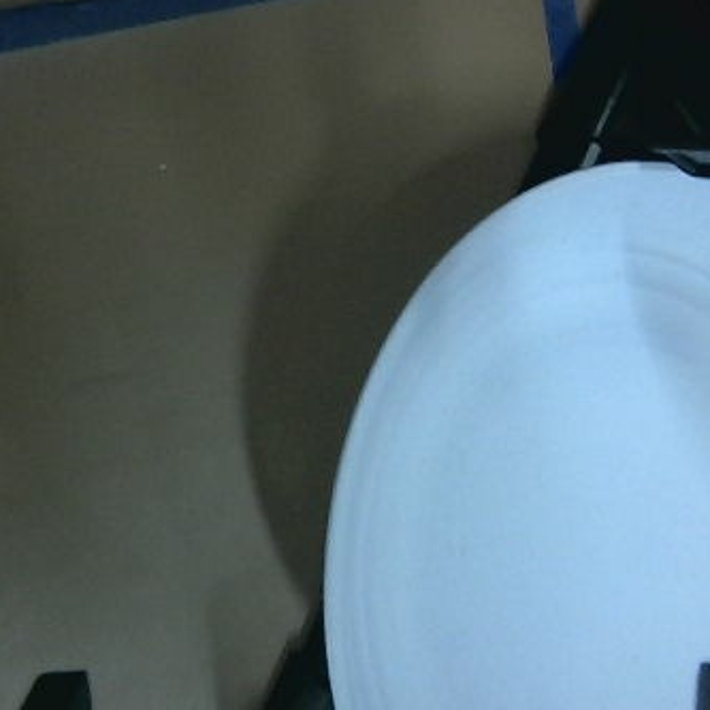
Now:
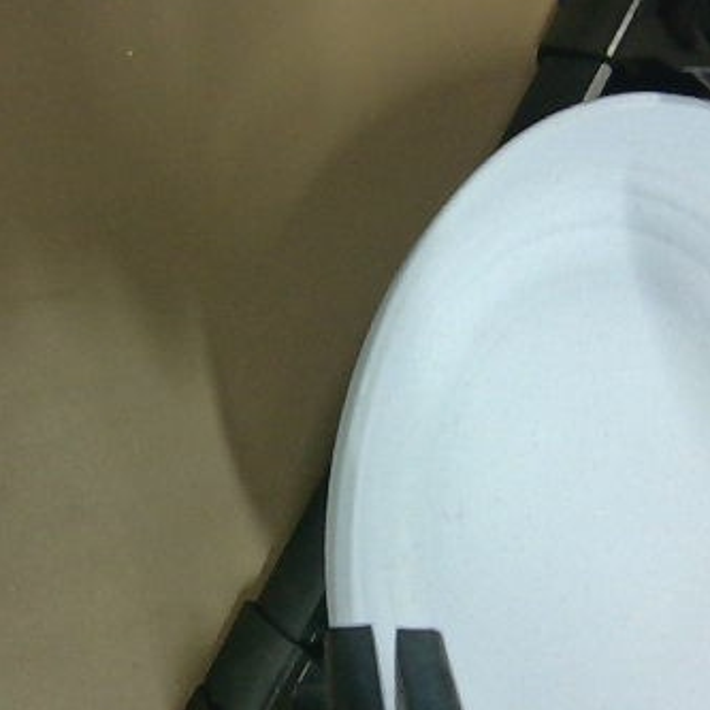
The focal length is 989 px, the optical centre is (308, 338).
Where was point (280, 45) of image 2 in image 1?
[297, 150]
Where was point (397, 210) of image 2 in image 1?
[414, 286]
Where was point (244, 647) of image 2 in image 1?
[292, 692]
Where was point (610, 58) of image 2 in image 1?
[598, 138]
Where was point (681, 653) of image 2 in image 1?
hidden
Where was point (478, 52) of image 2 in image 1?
[481, 141]
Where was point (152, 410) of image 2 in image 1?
[199, 476]
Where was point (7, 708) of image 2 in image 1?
out of view
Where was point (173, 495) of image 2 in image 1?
[222, 553]
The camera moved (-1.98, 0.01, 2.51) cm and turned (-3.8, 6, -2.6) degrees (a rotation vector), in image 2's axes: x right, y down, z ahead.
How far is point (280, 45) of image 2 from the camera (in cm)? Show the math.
Match in image 1: (297, 150)
Lens distortion: small
With the camera's turn undone = (297, 150) rotated by (3.8, -6, 2.6) degrees = (202, 77)
Disparity in x = 202 − 280 = -78 px
Pixels from centre = 202 − 308 = -106 px
Depth = (focal length × move right − pixels from centre × move ahead) / disparity = (989 × (-1.98) − (-106) × 2.51) / (-78) = (-1958.22 − (-266.06)) / (-78) = -1692.16 / (-78) = 21.7 cm
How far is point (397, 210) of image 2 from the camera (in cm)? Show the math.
Match in image 1: (414, 286)
Lens distortion: small
With the camera's turn undone = (414, 286) rotated by (3.8, -6, 2.6) degrees = (314, 223)
Disparity in x = 314 − 397 = -83 px
Pixels from centre = 314 − 308 = 6 px
Depth = (focal length × move right − pixels from centre × move ahead) / disparity = (989 × (-1.98) − 6 × 2.51) / (-83) = (-1958.22 − 15.06) / (-83) = -1973.28 / (-83) = 23.8 cm
